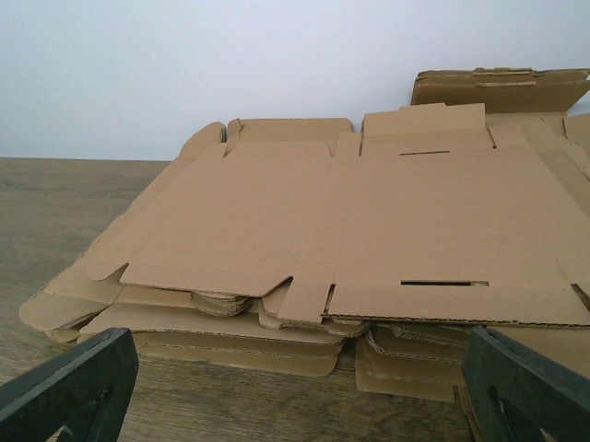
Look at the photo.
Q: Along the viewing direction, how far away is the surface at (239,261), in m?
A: About 0.258 m
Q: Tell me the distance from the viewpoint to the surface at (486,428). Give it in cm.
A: About 8.8 cm
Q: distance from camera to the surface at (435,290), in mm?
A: About 209 mm
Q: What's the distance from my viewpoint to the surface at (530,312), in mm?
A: About 180 mm
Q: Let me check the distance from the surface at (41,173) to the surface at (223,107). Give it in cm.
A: About 26.5 cm
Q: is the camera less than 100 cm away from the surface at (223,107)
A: Yes
